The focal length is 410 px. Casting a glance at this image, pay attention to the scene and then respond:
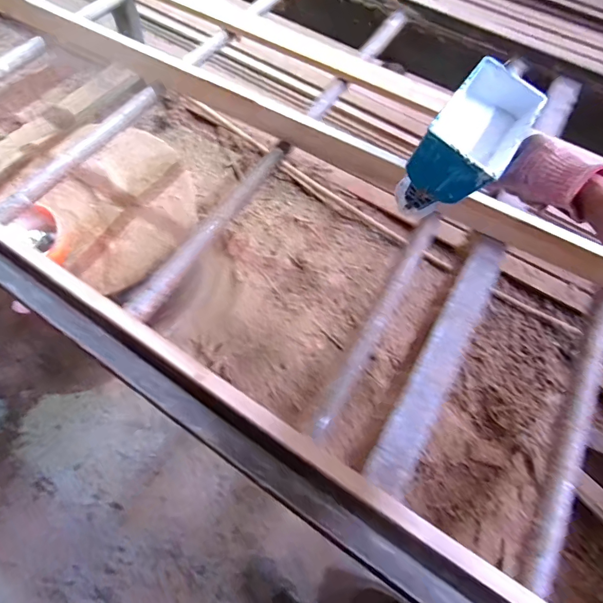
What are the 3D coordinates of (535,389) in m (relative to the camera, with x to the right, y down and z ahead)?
(0.831, 0.302, 1.584)

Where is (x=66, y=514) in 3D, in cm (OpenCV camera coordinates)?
(-69.2, 61.3, 121.6)

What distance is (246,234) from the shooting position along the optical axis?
1670 mm

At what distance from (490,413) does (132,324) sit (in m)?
1.335

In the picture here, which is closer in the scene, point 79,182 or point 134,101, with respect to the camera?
point 134,101

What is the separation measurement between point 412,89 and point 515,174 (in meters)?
0.414

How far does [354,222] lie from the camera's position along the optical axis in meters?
1.773

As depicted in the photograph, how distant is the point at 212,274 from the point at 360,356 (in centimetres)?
103.7

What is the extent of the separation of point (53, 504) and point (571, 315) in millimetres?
1952

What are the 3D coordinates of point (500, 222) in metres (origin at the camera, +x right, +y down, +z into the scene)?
(0.323, -0.135, 0.687)

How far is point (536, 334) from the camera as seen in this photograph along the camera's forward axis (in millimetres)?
1677

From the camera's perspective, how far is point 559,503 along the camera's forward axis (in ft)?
1.868

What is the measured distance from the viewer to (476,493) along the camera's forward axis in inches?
54.52

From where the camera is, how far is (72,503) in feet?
4.036

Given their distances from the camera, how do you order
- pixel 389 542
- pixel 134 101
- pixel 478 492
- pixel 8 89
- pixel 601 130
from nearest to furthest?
pixel 389 542 < pixel 134 101 < pixel 601 130 < pixel 478 492 < pixel 8 89

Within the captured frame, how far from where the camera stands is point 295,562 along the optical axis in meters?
1.272

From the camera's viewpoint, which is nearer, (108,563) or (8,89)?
(108,563)

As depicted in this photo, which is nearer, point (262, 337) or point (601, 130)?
point (601, 130)

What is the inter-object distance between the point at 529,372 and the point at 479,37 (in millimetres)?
1173

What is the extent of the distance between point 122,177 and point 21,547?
3.563ft

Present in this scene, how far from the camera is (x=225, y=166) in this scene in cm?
182.8

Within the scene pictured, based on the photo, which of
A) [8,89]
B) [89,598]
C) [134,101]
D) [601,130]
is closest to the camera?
[134,101]

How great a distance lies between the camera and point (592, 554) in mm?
1404
